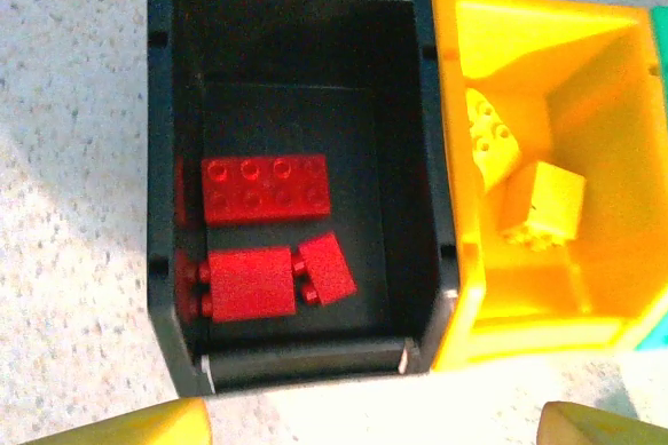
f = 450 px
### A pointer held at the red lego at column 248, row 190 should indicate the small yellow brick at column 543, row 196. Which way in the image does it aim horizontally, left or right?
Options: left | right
right

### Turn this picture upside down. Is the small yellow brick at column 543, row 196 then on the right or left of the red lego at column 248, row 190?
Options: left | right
left

